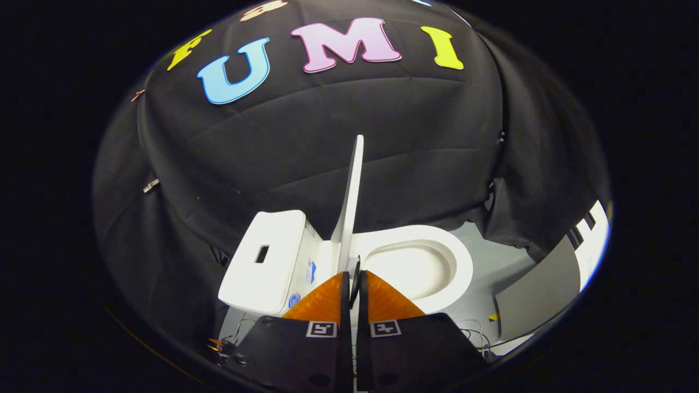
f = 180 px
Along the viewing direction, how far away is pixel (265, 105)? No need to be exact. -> It's roughly 0.50 m from the lens.
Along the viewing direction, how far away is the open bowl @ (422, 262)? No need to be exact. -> It's roughly 0.59 m from the lens.
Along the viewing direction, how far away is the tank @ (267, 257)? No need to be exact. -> It's roughly 0.40 m from the lens.
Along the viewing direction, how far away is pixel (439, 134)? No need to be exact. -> It's roughly 0.66 m from the lens.
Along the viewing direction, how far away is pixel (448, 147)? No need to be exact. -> It's roughly 0.70 m from the lens.
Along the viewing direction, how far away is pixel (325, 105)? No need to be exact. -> It's roughly 0.55 m from the lens.
